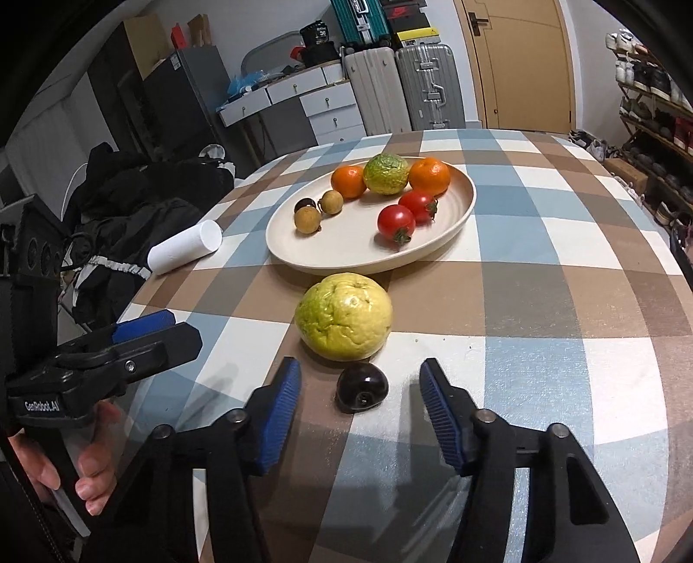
the checked counter near x=563, y=302 to the small dark glossy plum near x=362, y=387 dist: 14.6cm
more distant of the small dark glossy plum near x=362, y=387 / point x=228, y=251: point x=228, y=251
the yellow-green guava near x=344, y=318/point x=448, y=85 closer to camera: the yellow-green guava near x=344, y=318
